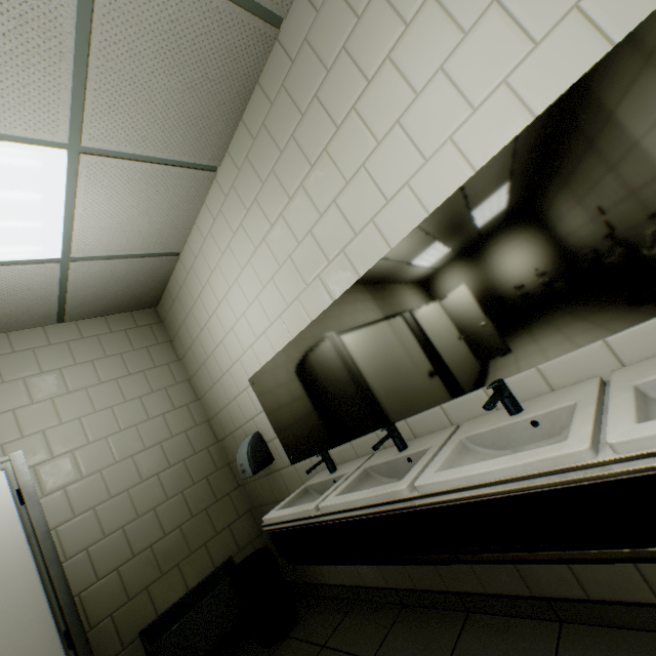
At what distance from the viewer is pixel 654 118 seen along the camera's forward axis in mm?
1009

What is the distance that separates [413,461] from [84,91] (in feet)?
8.07

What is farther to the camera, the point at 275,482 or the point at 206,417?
the point at 206,417

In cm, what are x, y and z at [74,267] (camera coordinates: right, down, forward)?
(-200, -48, 259)

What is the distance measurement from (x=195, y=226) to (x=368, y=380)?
2.06m

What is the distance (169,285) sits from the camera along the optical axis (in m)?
3.46

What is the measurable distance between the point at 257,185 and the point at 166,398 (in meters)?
2.37

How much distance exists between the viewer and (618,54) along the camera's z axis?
103 centimetres

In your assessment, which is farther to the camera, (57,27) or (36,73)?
(36,73)

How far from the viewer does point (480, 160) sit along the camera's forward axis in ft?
4.40

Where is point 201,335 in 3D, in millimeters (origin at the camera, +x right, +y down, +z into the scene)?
(-1253, 76, 3246)

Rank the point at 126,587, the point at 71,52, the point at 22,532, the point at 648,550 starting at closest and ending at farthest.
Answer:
the point at 648,550 → the point at 71,52 → the point at 22,532 → the point at 126,587

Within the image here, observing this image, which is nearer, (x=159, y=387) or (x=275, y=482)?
(x=275, y=482)

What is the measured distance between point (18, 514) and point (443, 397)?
2.16m

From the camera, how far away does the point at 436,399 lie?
5.61 feet

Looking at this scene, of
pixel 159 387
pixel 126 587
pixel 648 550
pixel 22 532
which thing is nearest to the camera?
pixel 648 550

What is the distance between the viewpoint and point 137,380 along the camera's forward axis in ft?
10.8

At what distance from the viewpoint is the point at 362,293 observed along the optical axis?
187 centimetres

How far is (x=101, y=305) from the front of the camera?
10.6ft

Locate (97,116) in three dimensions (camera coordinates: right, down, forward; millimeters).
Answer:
(-1222, -1124, 1741)

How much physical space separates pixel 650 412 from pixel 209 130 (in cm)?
258

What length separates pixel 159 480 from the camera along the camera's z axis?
3.00m

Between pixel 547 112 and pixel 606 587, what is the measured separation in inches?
75.5
